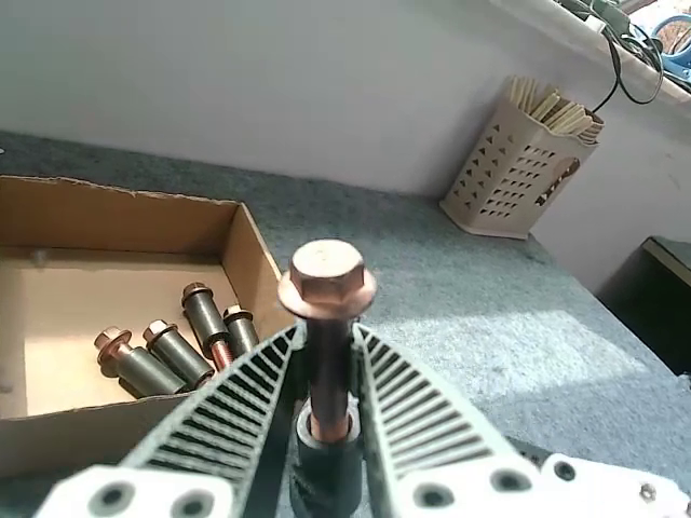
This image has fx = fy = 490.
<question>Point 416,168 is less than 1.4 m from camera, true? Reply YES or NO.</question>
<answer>YES</answer>
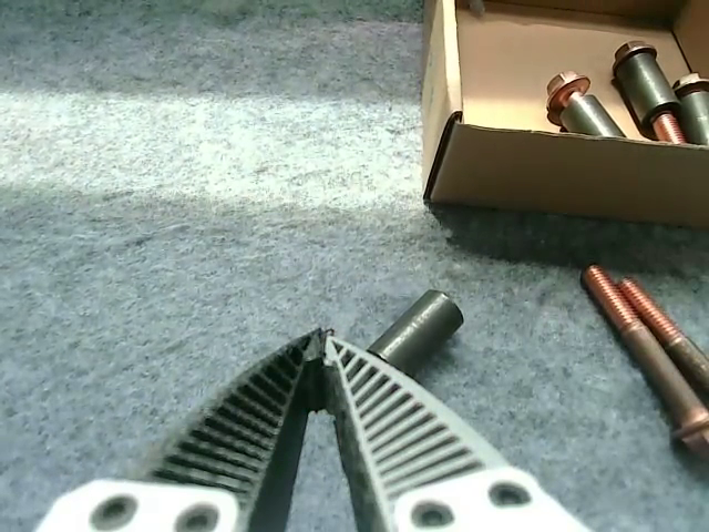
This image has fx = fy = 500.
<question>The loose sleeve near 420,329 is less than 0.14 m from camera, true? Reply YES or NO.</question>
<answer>NO</answer>
